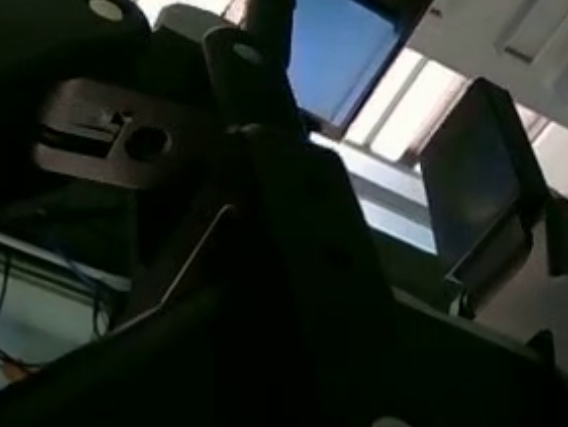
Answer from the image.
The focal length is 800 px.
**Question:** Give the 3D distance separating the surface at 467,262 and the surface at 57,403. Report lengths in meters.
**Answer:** 0.080 m.

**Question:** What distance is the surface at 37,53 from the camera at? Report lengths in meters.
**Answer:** 0.096 m.

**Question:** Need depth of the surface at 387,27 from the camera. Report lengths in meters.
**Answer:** 0.154 m.

